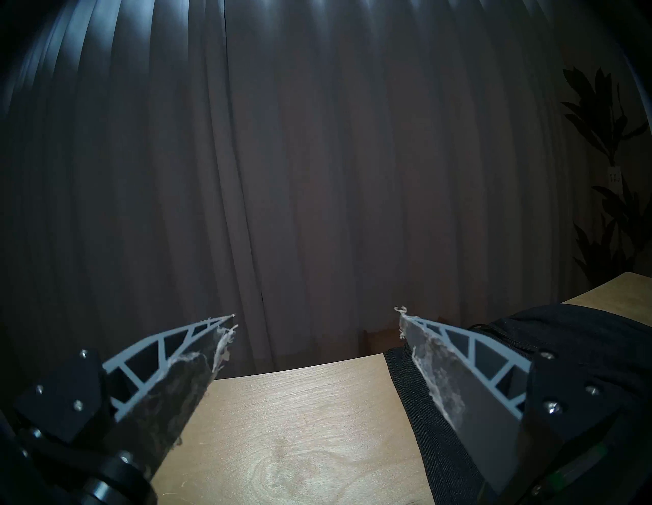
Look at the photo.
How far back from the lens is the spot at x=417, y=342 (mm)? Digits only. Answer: 96
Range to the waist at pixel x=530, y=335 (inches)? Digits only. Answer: 13.4
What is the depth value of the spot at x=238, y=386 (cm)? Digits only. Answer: 35.8
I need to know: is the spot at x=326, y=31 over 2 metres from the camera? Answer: Nope
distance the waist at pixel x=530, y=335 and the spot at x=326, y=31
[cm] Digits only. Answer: 124.9
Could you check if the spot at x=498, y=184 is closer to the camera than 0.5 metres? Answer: Nope
